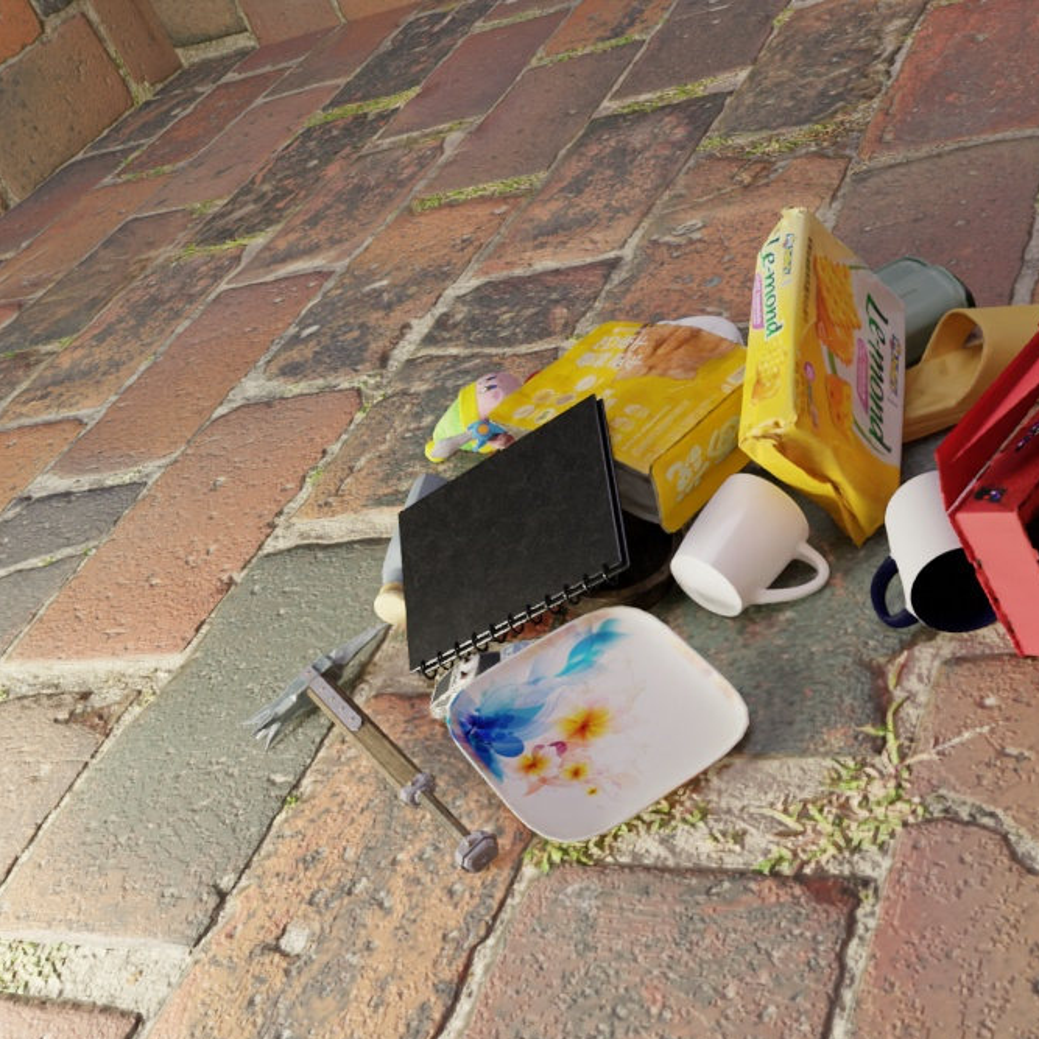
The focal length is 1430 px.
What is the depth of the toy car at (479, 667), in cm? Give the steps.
Edges: (438, 721), (531, 638)
Physical size ≈ 10.0 cm
Size in the image = √((531 - 438)² + (721 - 638)²) = 125 px
Depth = focal length × physical size / size in the image = 1430 × 10.0 / 125 = 114.4 cm
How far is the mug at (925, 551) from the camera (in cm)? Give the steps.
Edges: (934, 471), (934, 630)
Physical size ≈ 11.7 cm
Size in the image = 630 - 471 = 159 px
Depth = focal length × physical size / size in the image = 1430 × 11.7 / 159 = 105.2 cm
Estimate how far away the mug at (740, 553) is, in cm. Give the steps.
Edges: (710, 498), (825, 585)
Physical size ≈ 11.4 cm
Size in the image = √((825 - 710)² + (585 - 498)²) = 144 px
Depth = focal length × physical size / size in the image = 1430 × 11.4 / 144 = 113.2 cm
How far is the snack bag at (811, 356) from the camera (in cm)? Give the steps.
Edges: (790, 208), (861, 544)
Physical size ≈ 27.7 cm
Size in the image = √((861 - 790)² + (544 - 208)²) = 343 px
Depth = focal length × physical size / size in the image = 1430 × 27.7 / 343 = 115.5 cm
